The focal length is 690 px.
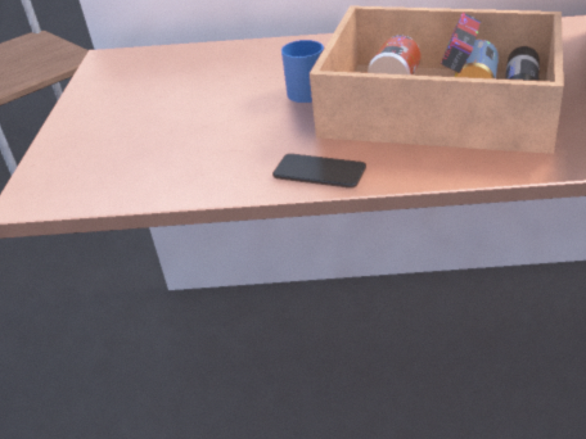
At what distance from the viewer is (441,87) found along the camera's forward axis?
1083 millimetres

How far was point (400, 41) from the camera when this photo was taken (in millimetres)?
1205

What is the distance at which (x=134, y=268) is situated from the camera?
2247mm

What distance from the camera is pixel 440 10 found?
1.300 meters

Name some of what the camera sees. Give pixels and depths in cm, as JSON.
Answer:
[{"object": "mug", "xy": [300, 68], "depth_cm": 127.4}, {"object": "box", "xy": [460, 43], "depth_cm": 112.0}, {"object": "can", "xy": [396, 57], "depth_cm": 115.1}, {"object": "phone", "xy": [320, 170], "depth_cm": 111.2}]

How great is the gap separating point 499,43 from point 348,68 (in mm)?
292

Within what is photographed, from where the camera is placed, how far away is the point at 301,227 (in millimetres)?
1988

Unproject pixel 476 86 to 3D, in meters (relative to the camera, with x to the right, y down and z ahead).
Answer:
(0.285, -0.207, 1.064)

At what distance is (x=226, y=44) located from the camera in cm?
157.1

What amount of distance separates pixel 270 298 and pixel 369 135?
986 mm

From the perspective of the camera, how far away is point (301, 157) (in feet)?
3.769

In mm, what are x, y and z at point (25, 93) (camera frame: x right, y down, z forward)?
(-848, -402, 2316)

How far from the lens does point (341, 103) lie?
3.784 ft

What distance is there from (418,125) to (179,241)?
1064 millimetres

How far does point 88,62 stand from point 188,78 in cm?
26.2
